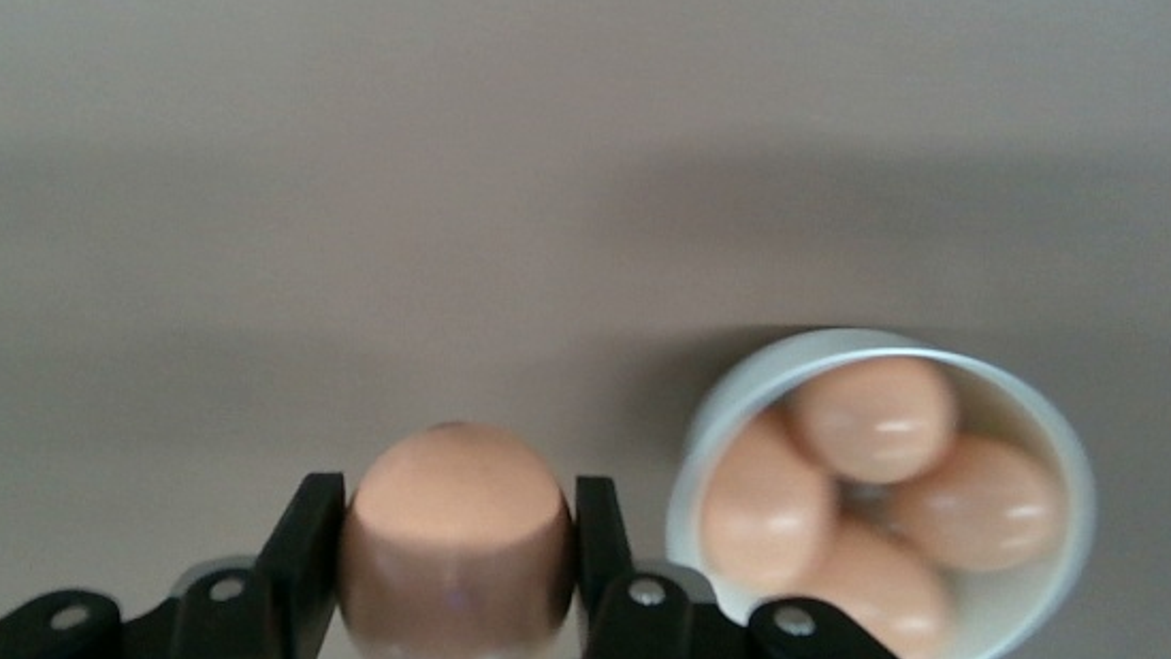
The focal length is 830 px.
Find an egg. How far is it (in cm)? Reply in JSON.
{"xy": [875, 419], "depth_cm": 23.0}
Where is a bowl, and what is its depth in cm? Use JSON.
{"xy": [1003, 606], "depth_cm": 25.1}
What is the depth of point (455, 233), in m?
0.274
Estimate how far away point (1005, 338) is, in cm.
27.3
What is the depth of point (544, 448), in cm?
29.2
